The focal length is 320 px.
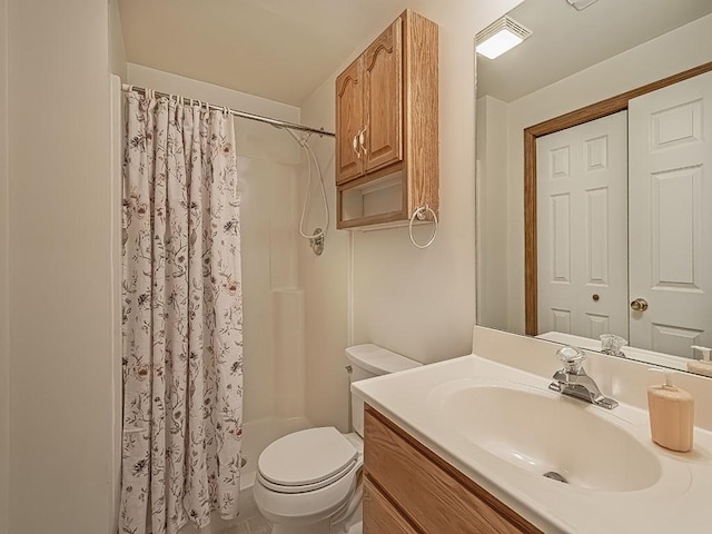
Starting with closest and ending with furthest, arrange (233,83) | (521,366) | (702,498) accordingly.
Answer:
1. (702,498)
2. (521,366)
3. (233,83)

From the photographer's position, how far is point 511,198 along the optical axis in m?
1.07

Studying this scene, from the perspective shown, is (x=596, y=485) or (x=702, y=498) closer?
(x=702, y=498)

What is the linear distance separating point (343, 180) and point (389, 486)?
118cm

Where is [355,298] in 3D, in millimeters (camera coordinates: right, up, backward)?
(-3, -178, -1820)

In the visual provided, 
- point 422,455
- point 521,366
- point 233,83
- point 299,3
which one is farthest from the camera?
point 233,83

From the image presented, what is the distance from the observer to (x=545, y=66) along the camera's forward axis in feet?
3.20

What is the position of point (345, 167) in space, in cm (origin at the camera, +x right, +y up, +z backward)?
(-5, 45, -148)

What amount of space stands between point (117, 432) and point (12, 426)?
303mm

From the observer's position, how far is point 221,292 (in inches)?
59.1

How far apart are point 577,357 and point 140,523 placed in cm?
171

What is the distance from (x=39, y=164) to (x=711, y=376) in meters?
1.82

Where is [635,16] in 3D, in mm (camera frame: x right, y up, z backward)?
(678, 608, -787)

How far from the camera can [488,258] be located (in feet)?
3.70

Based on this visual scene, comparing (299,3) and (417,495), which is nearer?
(417,495)

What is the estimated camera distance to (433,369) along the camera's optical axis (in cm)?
101

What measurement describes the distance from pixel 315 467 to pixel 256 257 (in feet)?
4.66

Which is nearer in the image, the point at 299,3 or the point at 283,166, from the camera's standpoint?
the point at 299,3

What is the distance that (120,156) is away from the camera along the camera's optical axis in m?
1.25

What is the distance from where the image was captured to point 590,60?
2.83ft

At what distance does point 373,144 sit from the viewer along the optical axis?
1.28 meters

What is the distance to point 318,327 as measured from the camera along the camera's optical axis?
7.02 ft

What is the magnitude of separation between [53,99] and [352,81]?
1.04 m
